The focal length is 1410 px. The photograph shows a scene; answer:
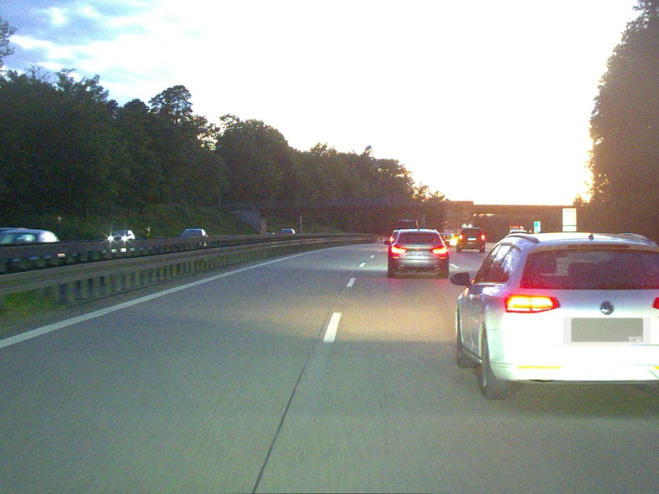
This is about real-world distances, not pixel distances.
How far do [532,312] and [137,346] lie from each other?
324 inches

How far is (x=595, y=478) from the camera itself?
330 inches

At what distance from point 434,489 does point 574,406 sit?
7.50 ft

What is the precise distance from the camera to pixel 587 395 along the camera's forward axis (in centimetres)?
992

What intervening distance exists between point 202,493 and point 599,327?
340 centimetres

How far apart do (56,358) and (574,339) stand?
7.54 metres

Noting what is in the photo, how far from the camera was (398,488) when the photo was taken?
806 centimetres

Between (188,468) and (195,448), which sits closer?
(188,468)

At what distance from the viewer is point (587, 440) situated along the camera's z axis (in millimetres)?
9987

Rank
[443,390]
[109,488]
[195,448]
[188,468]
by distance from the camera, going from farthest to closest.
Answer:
1. [443,390]
2. [195,448]
3. [188,468]
4. [109,488]

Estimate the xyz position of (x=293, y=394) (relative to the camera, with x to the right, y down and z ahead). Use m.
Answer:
(-0.32, 1.31, 12.59)

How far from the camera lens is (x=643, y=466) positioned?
919 cm

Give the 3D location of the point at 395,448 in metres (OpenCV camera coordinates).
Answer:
(0.45, 1.37, 9.70)

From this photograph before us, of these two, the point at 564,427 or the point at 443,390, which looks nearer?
the point at 564,427

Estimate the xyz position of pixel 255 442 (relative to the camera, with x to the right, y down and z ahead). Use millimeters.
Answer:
(-518, 1356, 9868)

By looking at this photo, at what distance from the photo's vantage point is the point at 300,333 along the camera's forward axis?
1943 centimetres

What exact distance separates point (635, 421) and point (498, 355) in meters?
1.53

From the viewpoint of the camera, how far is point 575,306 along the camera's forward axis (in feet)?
32.9

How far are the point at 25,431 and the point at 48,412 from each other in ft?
3.38

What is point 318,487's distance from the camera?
318 inches

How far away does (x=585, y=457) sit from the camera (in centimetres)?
958

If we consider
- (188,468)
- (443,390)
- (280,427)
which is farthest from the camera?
(443,390)

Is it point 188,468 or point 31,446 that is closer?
point 188,468
